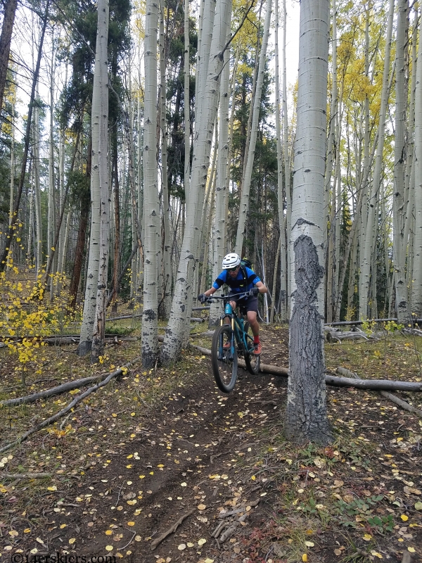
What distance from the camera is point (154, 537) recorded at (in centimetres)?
265

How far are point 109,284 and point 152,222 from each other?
46.0ft

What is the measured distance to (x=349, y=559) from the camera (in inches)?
82.1

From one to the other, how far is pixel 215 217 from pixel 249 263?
4454 millimetres

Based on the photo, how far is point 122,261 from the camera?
20.2 m

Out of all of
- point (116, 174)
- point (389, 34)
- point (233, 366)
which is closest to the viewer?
point (233, 366)

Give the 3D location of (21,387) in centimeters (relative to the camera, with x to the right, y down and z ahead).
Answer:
(-306, 171, 538)

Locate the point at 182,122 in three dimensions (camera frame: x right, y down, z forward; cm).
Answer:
(-112, -625, 1312)

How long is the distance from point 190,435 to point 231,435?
1.76 ft

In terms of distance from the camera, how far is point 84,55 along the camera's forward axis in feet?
35.9

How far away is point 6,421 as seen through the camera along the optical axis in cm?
431

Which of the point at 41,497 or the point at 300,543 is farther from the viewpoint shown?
the point at 41,497

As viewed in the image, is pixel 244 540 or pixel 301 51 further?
pixel 301 51

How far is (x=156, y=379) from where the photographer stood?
5328mm

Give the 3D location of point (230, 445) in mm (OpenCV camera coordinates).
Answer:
(219, 1861, 3773)

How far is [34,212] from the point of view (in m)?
27.9

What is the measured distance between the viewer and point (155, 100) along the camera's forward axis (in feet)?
18.2

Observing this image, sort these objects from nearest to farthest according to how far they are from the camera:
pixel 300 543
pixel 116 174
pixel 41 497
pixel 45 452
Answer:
pixel 300 543 < pixel 41 497 < pixel 45 452 < pixel 116 174

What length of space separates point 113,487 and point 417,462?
2.74 metres

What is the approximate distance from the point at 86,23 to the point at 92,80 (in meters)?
1.85

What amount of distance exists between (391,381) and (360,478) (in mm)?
1685

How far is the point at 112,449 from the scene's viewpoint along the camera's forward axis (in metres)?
3.72

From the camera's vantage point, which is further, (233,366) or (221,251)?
(221,251)
